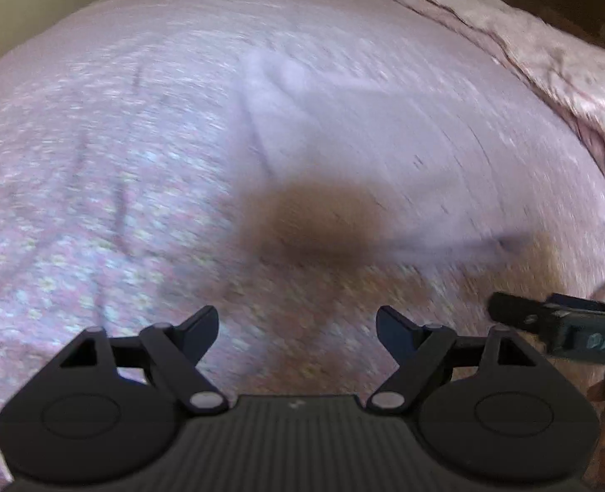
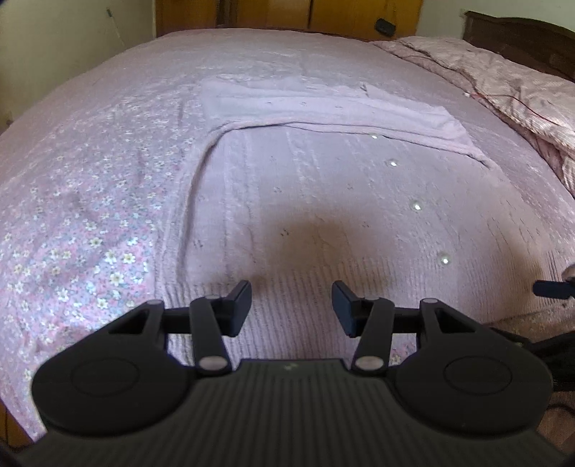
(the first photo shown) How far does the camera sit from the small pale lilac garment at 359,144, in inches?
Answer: That's 10.6 in.
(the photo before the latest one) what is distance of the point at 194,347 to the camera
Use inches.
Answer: Estimated at 4.1 in.
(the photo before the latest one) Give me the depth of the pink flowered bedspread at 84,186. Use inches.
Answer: 7.6 in or so.
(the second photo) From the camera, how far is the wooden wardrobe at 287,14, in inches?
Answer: I'd say 83.1 in.
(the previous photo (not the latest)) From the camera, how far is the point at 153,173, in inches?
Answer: 8.4 in.
